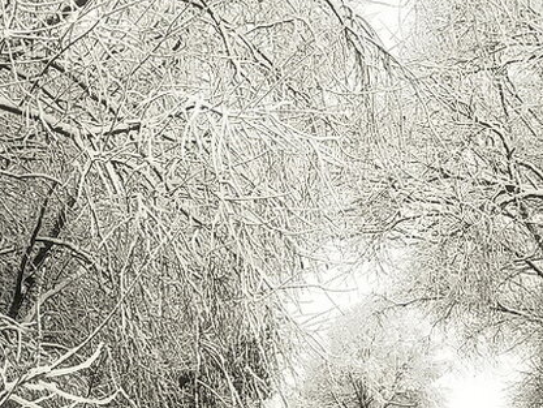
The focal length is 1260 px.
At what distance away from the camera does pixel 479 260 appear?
1614 centimetres

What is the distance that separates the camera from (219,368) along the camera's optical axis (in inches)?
446

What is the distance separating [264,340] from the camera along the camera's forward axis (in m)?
7.63

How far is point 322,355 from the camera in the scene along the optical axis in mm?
7827

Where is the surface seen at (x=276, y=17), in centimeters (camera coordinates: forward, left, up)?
(783, -4, 112)

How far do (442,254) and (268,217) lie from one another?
369 inches

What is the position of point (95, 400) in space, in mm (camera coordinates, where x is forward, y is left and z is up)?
(5657, 762, -863)

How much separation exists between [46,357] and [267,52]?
7.46ft

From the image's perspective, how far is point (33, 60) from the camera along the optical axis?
657 cm

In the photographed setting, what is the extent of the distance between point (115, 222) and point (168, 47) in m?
1.11

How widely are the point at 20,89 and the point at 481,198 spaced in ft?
28.8

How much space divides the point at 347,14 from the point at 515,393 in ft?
64.7

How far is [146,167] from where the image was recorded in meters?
6.25

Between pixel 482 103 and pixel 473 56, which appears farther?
pixel 482 103

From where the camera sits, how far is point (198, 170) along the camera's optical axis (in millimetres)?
6470

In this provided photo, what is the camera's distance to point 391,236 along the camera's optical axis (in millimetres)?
15123

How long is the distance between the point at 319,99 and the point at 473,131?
282 inches

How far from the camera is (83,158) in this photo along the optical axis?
21.6ft

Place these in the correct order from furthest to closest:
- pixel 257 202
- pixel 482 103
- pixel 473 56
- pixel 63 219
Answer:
pixel 482 103, pixel 473 56, pixel 63 219, pixel 257 202

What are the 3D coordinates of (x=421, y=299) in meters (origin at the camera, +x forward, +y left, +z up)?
(20.11, -2.38, -1.51)

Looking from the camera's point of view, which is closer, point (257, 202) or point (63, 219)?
point (257, 202)

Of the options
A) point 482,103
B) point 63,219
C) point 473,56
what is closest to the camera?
point 63,219

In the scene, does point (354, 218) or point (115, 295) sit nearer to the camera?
point (115, 295)
